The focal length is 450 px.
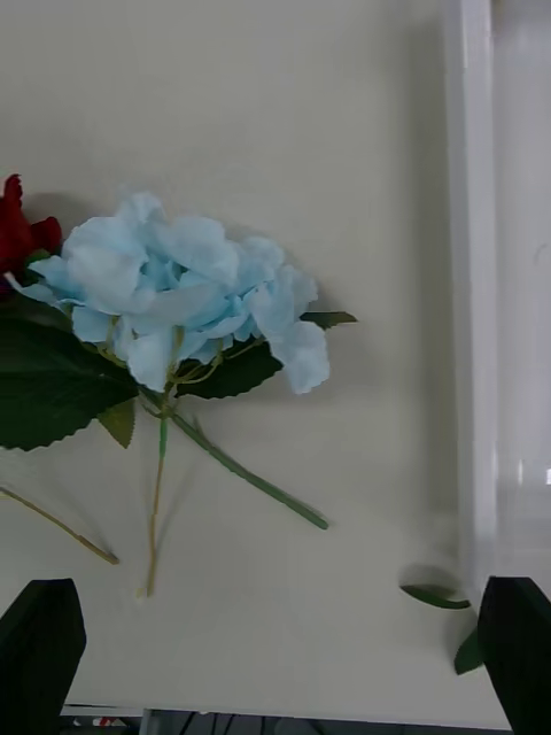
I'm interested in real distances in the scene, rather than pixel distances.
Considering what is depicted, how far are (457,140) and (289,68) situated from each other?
0.099 meters

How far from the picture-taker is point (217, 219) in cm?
26.9

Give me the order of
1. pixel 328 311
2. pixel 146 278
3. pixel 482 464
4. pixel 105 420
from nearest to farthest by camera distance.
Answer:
pixel 146 278
pixel 482 464
pixel 328 311
pixel 105 420

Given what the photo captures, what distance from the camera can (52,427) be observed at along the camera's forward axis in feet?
0.740

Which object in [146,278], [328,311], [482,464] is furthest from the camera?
[328,311]

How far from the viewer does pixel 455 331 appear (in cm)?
26.3

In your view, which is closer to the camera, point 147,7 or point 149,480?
point 147,7

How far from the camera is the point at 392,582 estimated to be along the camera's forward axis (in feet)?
1.031

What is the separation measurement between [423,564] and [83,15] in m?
0.399

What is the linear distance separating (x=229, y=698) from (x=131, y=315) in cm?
34.0

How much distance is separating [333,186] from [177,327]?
123 mm

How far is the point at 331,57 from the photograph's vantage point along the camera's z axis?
23.8 cm

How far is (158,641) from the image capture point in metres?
0.366

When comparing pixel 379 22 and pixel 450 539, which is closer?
pixel 379 22

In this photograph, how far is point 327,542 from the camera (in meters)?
0.314

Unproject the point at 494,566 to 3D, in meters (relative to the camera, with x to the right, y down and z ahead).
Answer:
(0.127, 0.112, 0.254)

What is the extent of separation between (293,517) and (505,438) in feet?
0.480

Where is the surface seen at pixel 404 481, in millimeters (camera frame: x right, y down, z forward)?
(88, 73, 293)

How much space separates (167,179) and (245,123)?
5.6 cm

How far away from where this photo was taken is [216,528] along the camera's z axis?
1.074ft

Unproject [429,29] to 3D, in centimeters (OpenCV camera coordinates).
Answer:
(8.2, -17.3, 22.7)

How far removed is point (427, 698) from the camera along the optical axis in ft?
1.100
